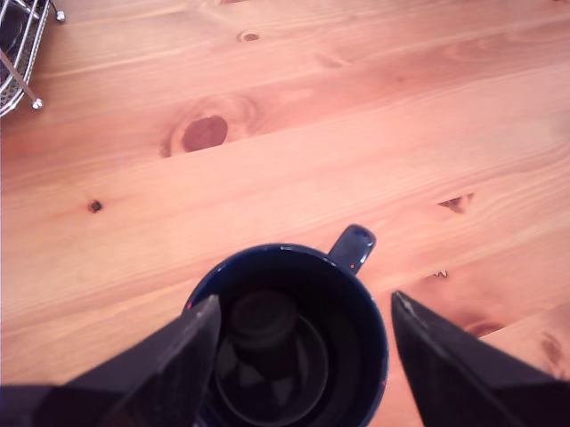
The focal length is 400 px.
1. How far is pixel (367,370) away from pixel (190,276), in millimetres? A rough figure will do. Leave out the unit.
133
2. Need depth of pixel (134,147) from the camera. Answer in millimetres. A rough figure will do. Leave out the unit.
291
3. How much extra depth does pixel (285,398) have over pixel (367,370), in millimetres? A rough figure will do. Leave out the unit.
58
